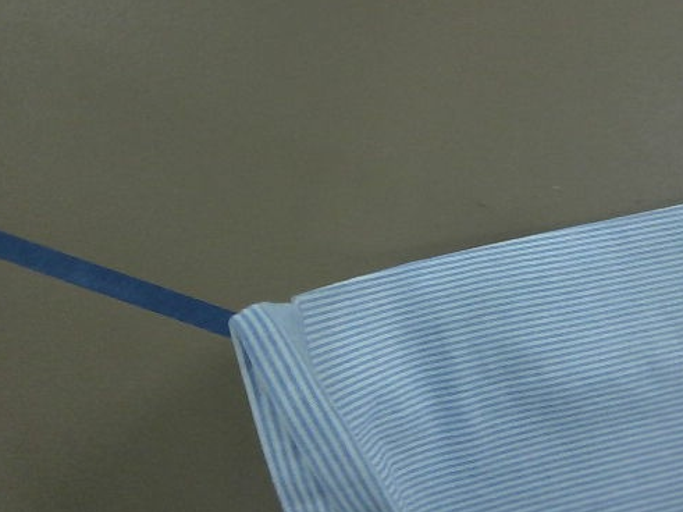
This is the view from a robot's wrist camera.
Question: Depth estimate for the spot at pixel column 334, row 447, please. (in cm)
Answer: around 19.4 centimetres

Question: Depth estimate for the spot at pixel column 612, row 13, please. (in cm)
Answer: around 28.4 centimetres

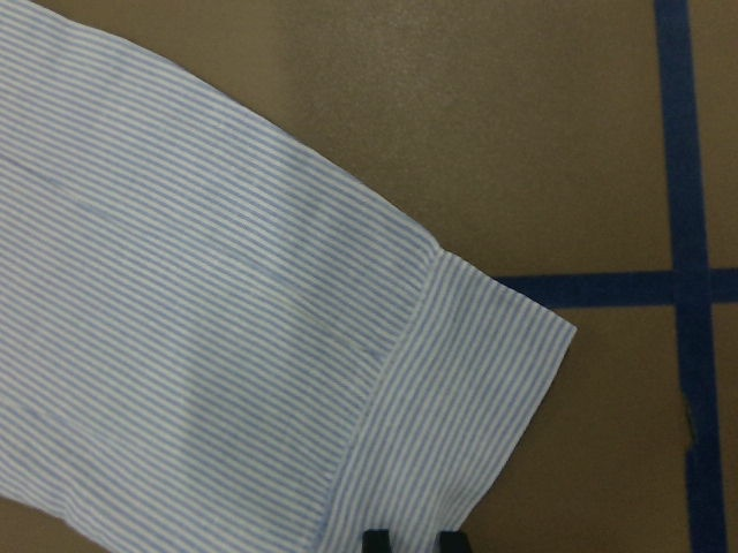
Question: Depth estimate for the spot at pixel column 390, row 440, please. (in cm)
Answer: around 15.3 centimetres

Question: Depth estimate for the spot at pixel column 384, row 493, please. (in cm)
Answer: around 15.2 centimetres

